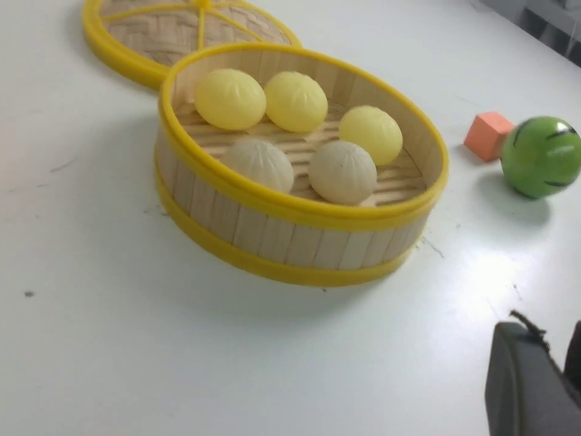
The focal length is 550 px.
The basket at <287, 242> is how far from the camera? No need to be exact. 35 centimetres.
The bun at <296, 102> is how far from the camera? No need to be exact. 45 centimetres.
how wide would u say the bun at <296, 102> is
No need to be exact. Best guess: 5 centimetres.
